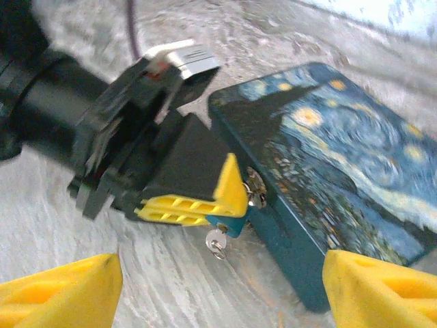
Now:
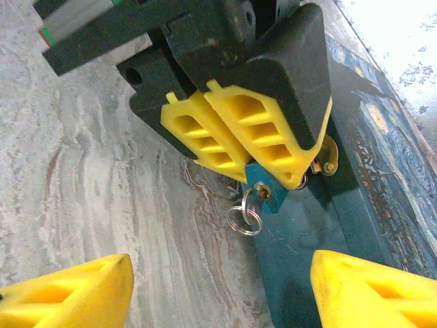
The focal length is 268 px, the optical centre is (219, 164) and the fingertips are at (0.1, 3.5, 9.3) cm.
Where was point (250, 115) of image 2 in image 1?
[173, 201]
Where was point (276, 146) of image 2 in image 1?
[202, 205]
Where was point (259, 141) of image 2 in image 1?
[192, 207]
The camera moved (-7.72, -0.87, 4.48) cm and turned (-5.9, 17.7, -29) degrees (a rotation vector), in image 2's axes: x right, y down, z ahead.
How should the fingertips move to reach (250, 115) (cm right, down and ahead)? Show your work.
Match in image 1: (173, 201)
Lens distortion: small
Without the rotation = (173, 201) rotated by (5.9, -17.7, 29) degrees = (77, 125)
Parallax in x = 77 − 250 = -173 px
Pixels from centre = 77 − 219 = -142 px
Depth = (focal length × move right − pixels from centre × move ahead) / parallax = (268 × (-7.72) − (-142) × 4.48) / (-173) = (-2068.96 − (-636.16)) / (-173) = -1432.8 / (-173) = 8.3 cm
Right of the camera = (x − centre x) × depth / focal length = (250 − 219) × 8.3 / 268 = 1.0 cm
Down from the camera = (y − centre y) × depth / focal length = (115 − 164) × 8.3 / 268 = -1.5 cm
Offset = (right, down, depth) − fingertips = (1.0, -1.5, 8.3) − (0.1, 3.5, 9.3) = (0.9, -5.0, -1.0) cm
Between the fingers? no
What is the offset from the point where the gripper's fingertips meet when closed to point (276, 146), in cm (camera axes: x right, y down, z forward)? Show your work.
Match in image 1: (202, 205)
Lens distortion: small
Without the rotation = (202, 205) rotated by (5.9, -17.7, 29) degrees = (106, 144)
Parallax in x = 106 − 276 = -170 px
Pixels from centre = 106 − 219 = -113 px
Depth = (focal length × move right − pixels from centre × move ahead) / parallax = (268 × (-7.72) − (-113) × 4.48) / (-170) = (-2068.96 − (-506.24)) / (-170) = -1562.72 / (-170) = 9.2 cm
Right of the camera = (x − centre x) × depth / focal length = (276 − 219) × 9.2 / 268 = 2.0 cm
Down from the camera = (y − centre y) × depth / focal length = (146 − 164) × 9.2 / 268 = -0.6 cm
Offset = (right, down, depth) − fingertips = (2.0, -0.6, 9.2) − (0.1, 3.5, 9.3) = (1.9, -4.1, -0.1) cm
Between the fingers? no
